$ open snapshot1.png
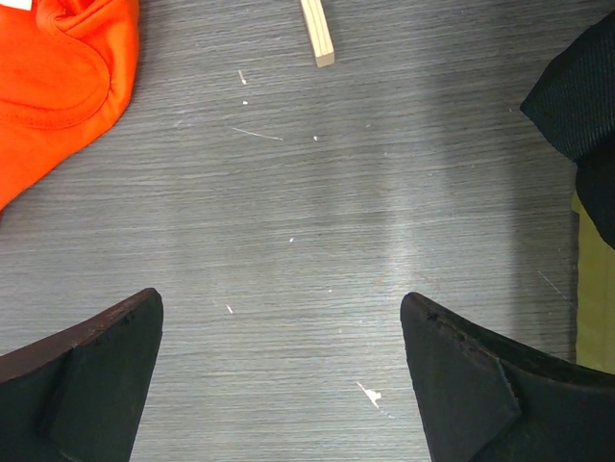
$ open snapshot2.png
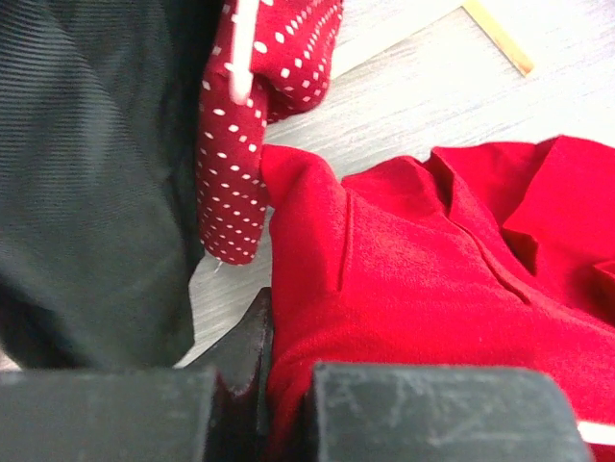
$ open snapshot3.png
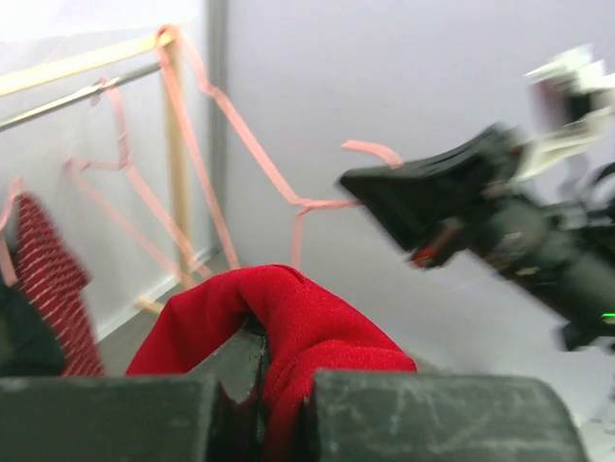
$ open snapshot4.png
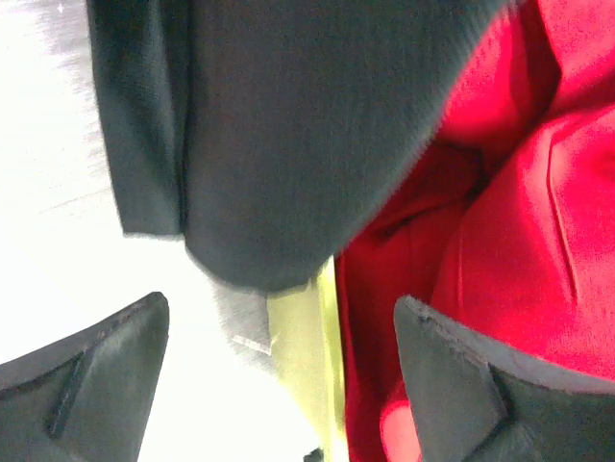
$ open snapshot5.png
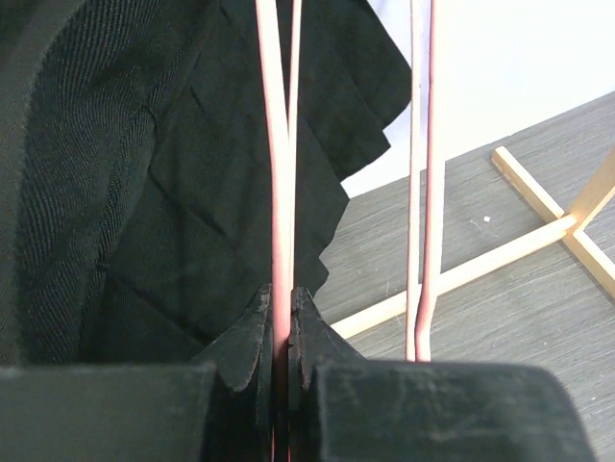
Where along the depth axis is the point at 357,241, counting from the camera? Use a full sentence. Looking through the camera, the point at 357,241 is about 55.3 centimetres away.
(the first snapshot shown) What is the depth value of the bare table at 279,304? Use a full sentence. From the lens, the bare table at 279,304 is about 30.4 centimetres away.
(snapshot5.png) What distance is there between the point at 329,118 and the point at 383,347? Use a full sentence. The point at 329,118 and the point at 383,347 are 27.4 centimetres apart.
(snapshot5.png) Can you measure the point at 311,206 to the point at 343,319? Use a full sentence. A straight line from the point at 311,206 to the point at 343,319 would be 19.2 centimetres long.
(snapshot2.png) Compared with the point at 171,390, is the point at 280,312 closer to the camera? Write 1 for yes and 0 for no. 0
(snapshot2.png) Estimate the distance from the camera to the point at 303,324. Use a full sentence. The image puts the point at 303,324 at a depth of 10.3 centimetres.
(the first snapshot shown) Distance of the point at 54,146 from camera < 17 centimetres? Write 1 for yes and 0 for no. 0
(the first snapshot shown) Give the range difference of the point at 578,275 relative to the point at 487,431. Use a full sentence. Subtracting the depth of the point at 487,431 from that of the point at 578,275 gives 19.9 centimetres.
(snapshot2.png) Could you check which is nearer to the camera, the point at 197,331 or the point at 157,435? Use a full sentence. Between the point at 197,331 and the point at 157,435, the one that comes first in depth is the point at 157,435.
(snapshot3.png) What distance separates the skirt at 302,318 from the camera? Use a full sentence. The range from the camera to the skirt at 302,318 is 9.5 centimetres.
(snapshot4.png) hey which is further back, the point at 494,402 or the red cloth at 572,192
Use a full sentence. From the camera's viewpoint, the farther of the point at 494,402 and the red cloth at 572,192 is the red cloth at 572,192.
